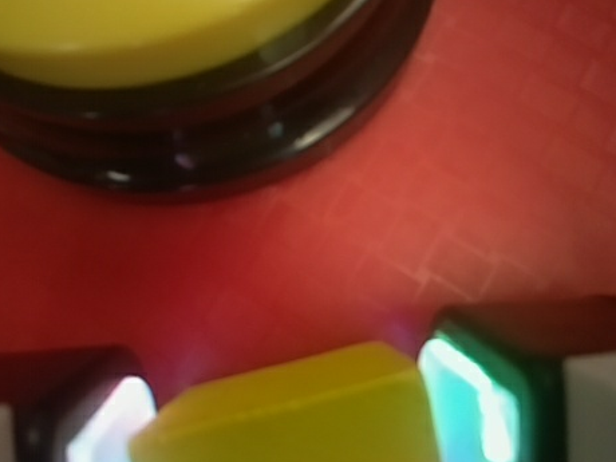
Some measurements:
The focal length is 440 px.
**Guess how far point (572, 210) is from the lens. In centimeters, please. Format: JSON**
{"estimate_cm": 7.9}

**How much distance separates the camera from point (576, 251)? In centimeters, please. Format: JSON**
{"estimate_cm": 7.8}

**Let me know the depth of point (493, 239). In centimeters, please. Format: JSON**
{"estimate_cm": 7.7}

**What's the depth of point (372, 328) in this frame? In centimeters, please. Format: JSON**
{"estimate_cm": 7.5}

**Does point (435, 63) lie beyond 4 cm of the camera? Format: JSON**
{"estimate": true}

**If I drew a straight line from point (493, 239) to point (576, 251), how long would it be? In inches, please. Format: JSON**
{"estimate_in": 0.6}

